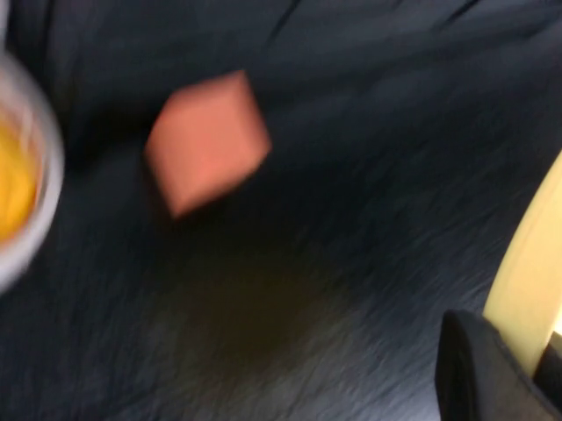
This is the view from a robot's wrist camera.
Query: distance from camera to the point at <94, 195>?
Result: Somewhere near 10.9 inches.
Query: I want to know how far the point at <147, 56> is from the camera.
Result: It's 11.5 inches away.
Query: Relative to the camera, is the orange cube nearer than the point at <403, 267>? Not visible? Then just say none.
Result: yes
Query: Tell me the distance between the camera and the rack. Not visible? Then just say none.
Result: none
